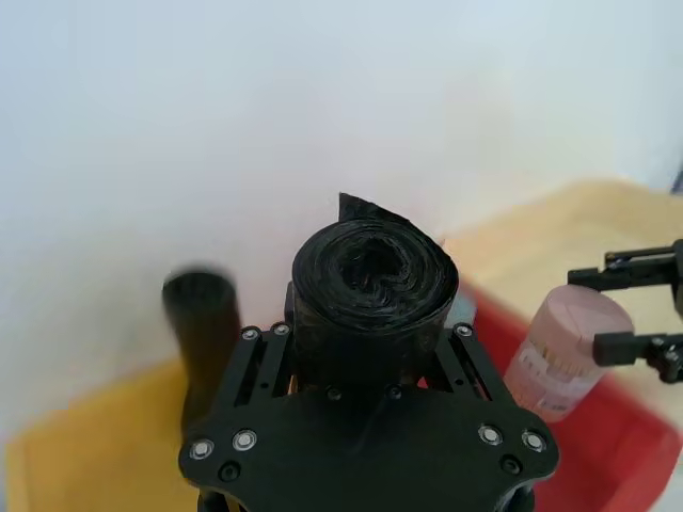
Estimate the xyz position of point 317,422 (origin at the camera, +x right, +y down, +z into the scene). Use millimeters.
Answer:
(-7, 47, 120)

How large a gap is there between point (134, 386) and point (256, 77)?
23.4 centimetres

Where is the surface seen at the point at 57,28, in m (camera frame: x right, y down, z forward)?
(-0.133, -0.107, 0.194)

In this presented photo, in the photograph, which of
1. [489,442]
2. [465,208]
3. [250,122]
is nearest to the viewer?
[489,442]

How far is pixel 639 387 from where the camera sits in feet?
0.96

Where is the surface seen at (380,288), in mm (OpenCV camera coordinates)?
(12, 9, 128)

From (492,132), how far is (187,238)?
32.9 cm

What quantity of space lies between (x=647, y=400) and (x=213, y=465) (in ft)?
1.00

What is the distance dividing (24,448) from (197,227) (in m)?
0.18

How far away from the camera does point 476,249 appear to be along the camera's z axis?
1.689 ft

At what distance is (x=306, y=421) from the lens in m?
0.12

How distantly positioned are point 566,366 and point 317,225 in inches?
8.10

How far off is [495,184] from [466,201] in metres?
0.05

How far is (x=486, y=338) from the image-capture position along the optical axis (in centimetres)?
37.4

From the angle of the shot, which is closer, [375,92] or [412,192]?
[375,92]

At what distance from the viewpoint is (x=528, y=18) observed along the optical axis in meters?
0.38

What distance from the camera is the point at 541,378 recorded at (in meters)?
0.27

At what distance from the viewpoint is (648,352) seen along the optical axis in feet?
0.74

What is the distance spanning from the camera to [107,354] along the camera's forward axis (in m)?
0.29

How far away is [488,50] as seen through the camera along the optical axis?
0.38 m

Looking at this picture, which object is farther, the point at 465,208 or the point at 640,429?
the point at 465,208

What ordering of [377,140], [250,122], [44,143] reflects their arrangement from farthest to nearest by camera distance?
1. [377,140]
2. [250,122]
3. [44,143]
